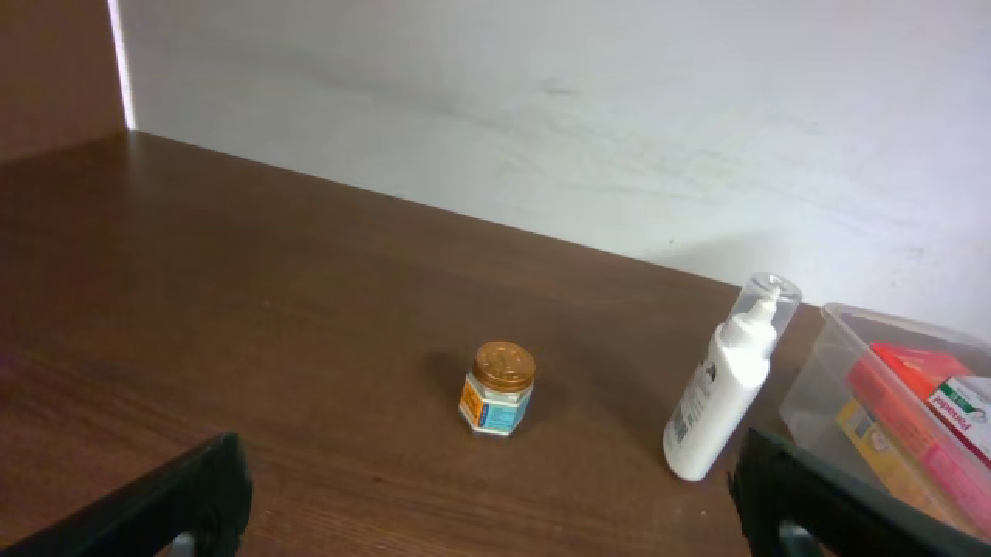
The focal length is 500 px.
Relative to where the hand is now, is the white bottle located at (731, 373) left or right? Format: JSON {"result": "right"}
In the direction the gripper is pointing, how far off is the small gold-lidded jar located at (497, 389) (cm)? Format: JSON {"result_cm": 17.9}
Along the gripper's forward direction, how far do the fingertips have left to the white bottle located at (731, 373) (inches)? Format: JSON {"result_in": 6.5}
